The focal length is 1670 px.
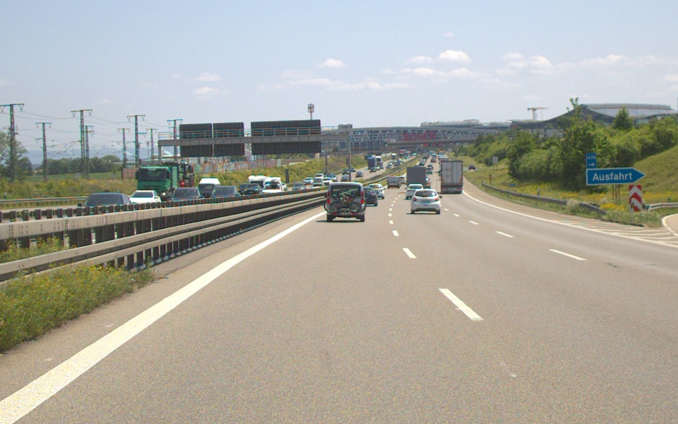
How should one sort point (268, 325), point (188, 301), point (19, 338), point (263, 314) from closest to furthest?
point (19, 338), point (268, 325), point (263, 314), point (188, 301)

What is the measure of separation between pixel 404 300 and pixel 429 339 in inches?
237

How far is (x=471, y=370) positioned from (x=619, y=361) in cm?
174

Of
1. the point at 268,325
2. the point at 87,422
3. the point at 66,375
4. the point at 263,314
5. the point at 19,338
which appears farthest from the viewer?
the point at 263,314

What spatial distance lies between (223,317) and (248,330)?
1611 millimetres

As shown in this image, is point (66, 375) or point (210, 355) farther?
point (210, 355)

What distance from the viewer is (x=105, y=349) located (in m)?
15.8

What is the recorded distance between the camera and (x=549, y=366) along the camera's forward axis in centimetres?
1478

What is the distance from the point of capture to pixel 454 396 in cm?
1263

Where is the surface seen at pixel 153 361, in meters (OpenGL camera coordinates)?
(-1.64, -1.32, -14.81)

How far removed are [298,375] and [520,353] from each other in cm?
290

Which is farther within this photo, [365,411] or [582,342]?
[582,342]

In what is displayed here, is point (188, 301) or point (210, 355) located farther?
point (188, 301)

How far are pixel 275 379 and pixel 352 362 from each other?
4.79ft

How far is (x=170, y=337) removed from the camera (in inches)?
677

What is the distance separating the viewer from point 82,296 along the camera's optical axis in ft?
62.8

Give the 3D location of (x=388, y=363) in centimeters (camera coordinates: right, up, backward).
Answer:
(44, -134, -1487)

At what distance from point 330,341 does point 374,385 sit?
3793 mm

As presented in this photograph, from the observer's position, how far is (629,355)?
15.9m

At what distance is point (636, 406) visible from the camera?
1204cm

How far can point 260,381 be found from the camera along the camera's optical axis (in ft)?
44.2

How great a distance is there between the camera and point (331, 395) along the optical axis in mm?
12558

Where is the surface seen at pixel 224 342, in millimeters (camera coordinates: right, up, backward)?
(-1150, -1300, -16779)
